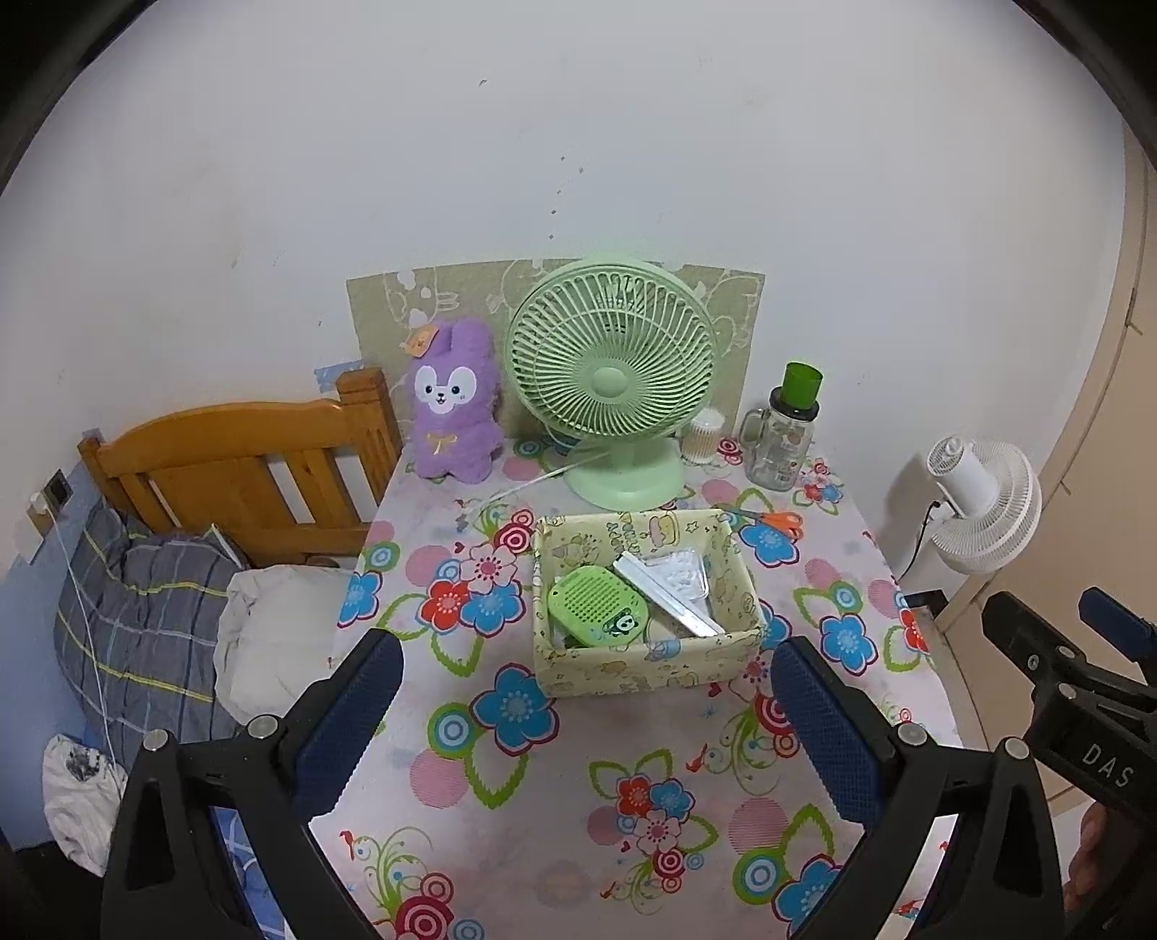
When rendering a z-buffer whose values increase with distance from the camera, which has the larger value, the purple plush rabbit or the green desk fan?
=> The purple plush rabbit
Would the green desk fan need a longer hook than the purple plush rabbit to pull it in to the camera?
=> No
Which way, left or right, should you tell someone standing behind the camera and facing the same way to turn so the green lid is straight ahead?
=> Right
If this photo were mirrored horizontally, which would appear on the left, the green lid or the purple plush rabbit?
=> The green lid
